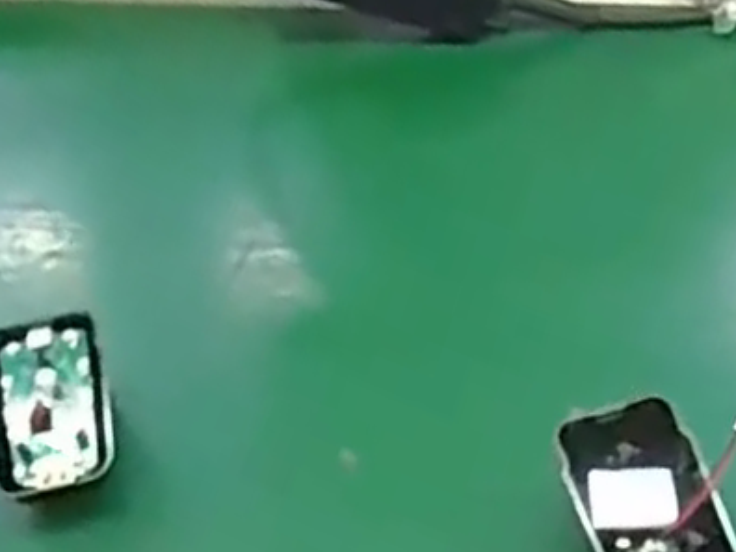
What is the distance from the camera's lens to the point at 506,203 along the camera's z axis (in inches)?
27.40

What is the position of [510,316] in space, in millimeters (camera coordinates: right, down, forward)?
(79, 23, 699)

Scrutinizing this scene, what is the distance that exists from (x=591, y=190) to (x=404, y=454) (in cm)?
17.8

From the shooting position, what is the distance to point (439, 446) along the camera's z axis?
2.293ft

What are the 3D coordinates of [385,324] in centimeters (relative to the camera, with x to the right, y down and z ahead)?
(1.0, 2.7, 70.6)

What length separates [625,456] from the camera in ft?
1.370

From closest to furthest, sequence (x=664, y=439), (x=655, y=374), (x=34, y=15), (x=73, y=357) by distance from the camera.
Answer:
(x=664, y=439)
(x=73, y=357)
(x=655, y=374)
(x=34, y=15)

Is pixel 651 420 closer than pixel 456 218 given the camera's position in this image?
Yes

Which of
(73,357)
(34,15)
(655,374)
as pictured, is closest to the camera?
(73,357)

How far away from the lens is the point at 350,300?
0.707m

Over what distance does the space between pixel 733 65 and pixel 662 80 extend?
38mm

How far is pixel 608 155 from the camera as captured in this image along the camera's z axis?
2.248 feet

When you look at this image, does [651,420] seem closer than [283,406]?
Yes

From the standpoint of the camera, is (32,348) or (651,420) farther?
(32,348)

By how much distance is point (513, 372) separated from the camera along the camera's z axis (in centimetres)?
69.9

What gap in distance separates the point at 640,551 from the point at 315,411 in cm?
32.5

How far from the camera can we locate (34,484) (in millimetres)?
454

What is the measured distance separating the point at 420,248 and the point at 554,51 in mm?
130

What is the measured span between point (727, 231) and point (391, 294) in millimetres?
186

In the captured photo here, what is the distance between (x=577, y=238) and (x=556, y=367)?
2.82 inches

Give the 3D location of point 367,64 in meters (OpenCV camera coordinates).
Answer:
(0.000, -0.116, 0.698)

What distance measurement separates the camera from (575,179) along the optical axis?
2.260ft

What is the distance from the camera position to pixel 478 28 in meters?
0.667
